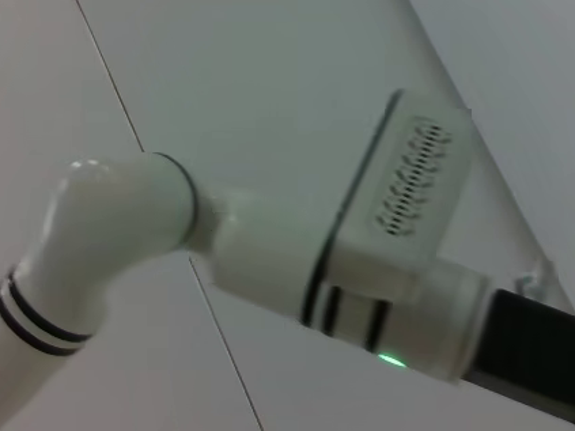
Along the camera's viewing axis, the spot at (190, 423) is 0.928 m out.
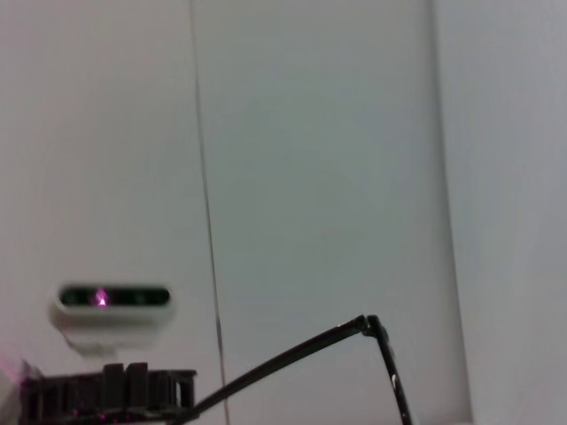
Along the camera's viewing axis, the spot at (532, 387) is 0.790 m out.
